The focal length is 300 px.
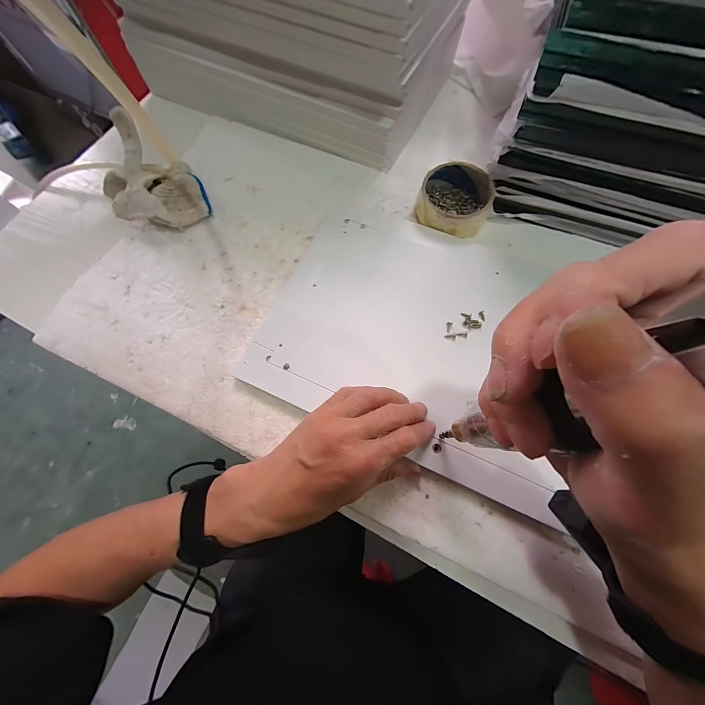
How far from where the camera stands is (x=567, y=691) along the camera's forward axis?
92.3cm

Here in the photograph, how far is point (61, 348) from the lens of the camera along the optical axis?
1.111 ft

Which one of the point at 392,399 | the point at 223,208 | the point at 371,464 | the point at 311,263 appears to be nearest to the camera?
the point at 371,464

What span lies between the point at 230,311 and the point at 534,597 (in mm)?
400

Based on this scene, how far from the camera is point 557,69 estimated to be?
0.24m

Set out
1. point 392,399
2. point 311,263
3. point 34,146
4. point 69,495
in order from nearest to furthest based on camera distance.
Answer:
point 392,399 → point 311,263 → point 69,495 → point 34,146

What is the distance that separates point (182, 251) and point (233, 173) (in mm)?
137

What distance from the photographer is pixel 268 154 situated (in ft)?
1.39

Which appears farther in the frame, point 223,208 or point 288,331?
point 223,208

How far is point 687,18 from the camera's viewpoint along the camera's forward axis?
203 millimetres

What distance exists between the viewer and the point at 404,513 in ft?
0.89

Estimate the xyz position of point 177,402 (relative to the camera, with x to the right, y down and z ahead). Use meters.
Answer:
(-0.182, 0.052, 0.312)

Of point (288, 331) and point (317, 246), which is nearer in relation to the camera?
point (288, 331)

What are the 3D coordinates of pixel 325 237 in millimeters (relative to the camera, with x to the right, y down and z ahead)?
(-33, -142, 368)

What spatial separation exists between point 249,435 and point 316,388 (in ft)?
0.26

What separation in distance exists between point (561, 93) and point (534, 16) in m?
0.10

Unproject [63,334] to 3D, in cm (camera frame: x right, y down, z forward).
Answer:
(-33.4, -2.1, 34.5)

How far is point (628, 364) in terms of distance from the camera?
0.07 metres

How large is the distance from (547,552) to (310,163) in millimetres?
519

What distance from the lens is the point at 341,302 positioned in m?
0.34

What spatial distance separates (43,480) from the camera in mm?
1100

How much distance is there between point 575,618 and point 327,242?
0.44 meters

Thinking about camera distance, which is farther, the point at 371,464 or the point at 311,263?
the point at 311,263
